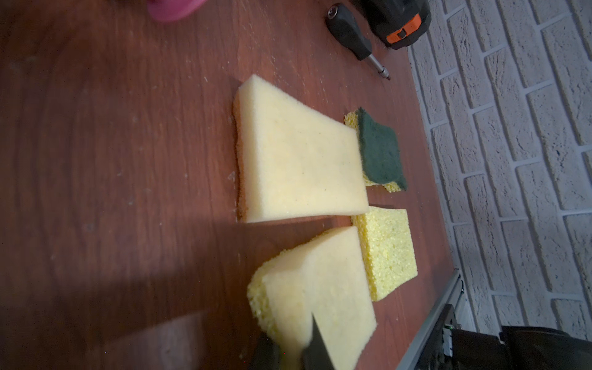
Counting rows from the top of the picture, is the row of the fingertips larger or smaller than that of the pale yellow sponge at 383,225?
larger
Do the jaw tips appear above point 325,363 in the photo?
yes
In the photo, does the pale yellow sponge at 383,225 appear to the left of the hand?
no
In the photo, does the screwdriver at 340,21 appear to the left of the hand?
no
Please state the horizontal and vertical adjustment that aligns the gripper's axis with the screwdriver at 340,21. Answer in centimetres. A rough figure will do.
right by 5 cm, up by 14 cm
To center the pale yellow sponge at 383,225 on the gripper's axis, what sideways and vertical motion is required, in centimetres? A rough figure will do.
right by 9 cm, down by 3 cm
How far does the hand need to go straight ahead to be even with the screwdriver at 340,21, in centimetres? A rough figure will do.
22 cm
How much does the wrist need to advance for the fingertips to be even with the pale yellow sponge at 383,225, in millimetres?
106 mm
